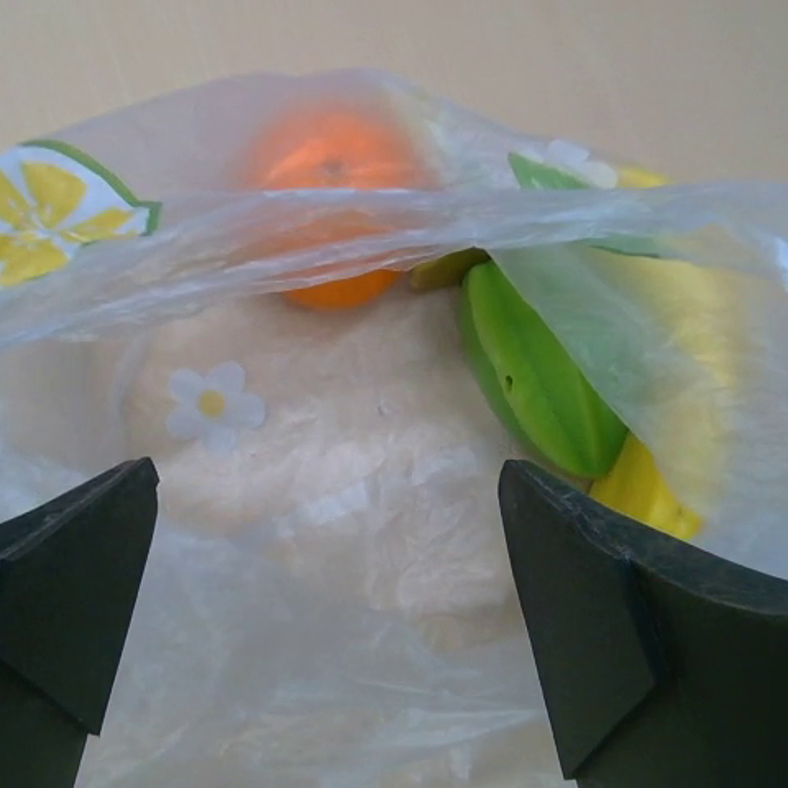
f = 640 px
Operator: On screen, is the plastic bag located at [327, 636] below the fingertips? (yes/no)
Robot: Yes.
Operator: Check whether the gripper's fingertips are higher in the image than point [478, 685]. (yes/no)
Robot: Yes.
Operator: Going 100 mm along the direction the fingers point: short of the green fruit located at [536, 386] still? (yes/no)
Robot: No.
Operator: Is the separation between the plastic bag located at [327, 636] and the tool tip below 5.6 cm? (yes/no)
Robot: No.
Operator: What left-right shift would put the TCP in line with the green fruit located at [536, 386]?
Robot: 78 mm right, more or less.
